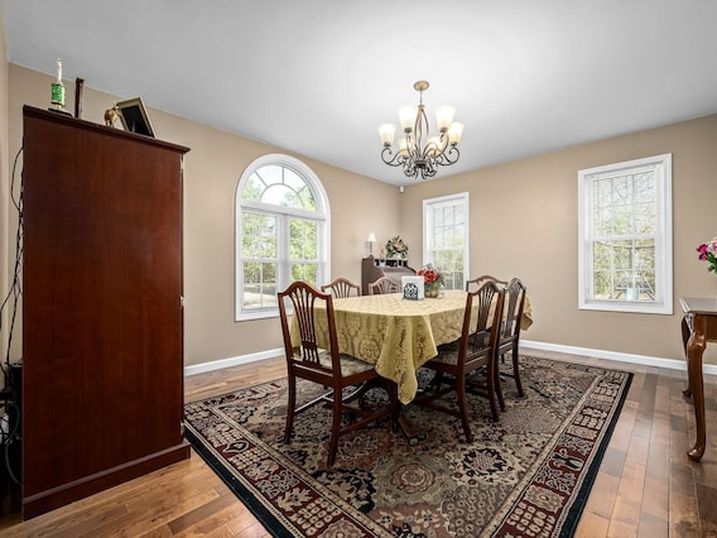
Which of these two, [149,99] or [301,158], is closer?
[149,99]

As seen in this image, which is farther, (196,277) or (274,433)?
(196,277)

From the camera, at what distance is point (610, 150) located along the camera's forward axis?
3.87 meters

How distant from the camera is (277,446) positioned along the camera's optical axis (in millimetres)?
2036

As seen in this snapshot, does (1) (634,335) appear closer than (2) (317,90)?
No

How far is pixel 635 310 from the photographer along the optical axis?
3.69 m

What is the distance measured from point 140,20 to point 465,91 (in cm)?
241

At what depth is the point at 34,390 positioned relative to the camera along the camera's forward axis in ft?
4.96

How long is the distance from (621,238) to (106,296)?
4.86m

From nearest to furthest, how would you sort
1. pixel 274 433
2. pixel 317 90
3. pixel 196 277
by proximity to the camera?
pixel 274 433 → pixel 317 90 → pixel 196 277

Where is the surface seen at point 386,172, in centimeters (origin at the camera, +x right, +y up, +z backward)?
(45, 151, -523)

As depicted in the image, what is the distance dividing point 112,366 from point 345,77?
2537 millimetres

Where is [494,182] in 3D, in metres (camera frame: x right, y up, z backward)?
(1.99, 1.27, -4.85)

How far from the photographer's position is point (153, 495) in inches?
64.0

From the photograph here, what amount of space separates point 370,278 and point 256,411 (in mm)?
2893

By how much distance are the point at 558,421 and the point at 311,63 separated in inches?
124

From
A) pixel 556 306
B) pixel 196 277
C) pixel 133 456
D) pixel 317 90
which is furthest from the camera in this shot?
pixel 556 306

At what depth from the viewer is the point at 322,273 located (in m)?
4.81

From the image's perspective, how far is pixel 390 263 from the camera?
544 centimetres

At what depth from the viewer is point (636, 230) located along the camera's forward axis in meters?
3.76

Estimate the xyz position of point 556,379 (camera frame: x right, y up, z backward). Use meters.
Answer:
(1.89, -1.05, -3.14)

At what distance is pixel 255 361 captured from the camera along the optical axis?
13.1 ft

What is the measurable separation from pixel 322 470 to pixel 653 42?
3.45 meters
